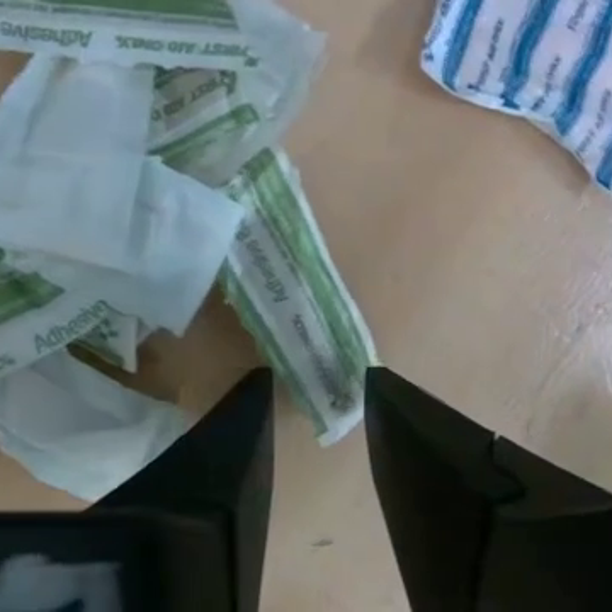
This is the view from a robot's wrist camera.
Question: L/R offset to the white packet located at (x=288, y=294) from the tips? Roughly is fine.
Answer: 1 centimetre to the left

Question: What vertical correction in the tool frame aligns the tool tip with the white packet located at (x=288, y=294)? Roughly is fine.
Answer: 2 centimetres up

